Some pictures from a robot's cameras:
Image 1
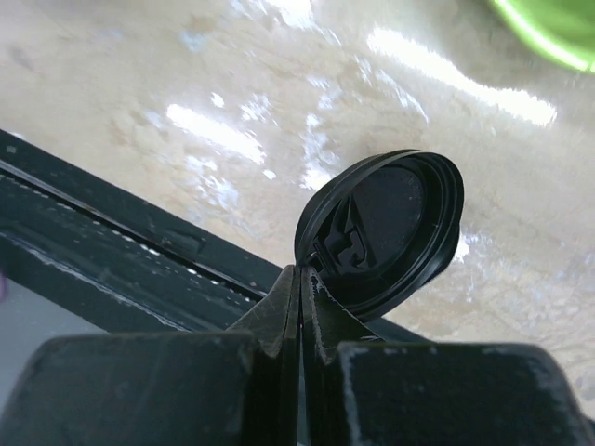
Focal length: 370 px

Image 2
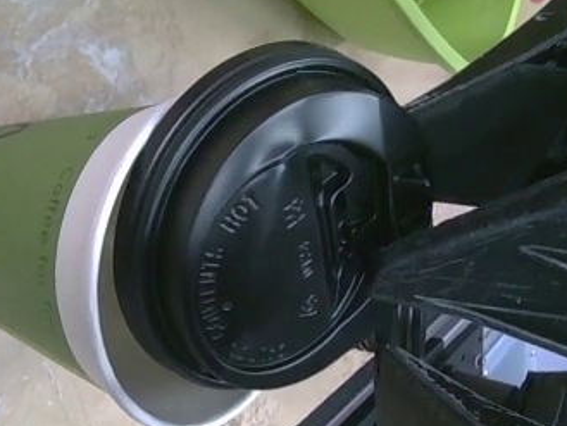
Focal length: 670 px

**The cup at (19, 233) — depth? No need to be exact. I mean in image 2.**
Around 6 inches

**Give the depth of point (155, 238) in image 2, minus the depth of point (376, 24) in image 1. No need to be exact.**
-4 inches

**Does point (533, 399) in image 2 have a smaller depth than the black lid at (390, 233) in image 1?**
No

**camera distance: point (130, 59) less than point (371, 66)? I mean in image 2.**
Yes

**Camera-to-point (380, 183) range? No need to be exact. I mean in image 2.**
Around 7 inches

